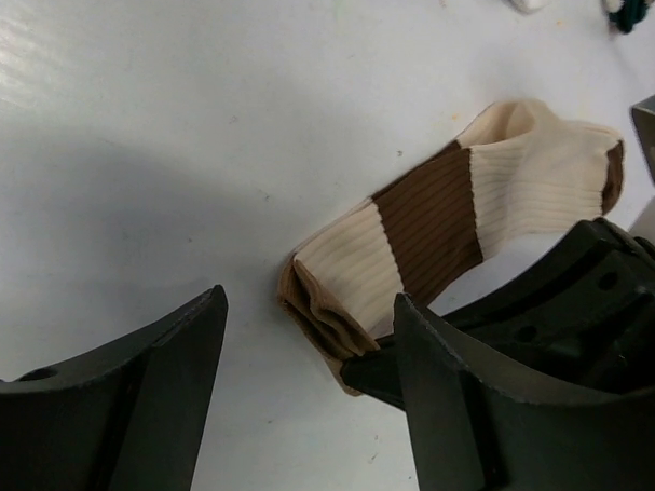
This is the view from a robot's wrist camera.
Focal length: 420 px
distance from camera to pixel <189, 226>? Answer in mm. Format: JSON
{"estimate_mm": 161}
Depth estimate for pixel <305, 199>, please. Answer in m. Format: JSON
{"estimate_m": 0.189}
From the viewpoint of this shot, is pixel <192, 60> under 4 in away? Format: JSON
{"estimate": false}
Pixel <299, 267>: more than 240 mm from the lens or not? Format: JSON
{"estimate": false}
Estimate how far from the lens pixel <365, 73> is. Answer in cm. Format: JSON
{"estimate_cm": 19.3}
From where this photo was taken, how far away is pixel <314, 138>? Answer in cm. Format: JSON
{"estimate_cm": 18.5}
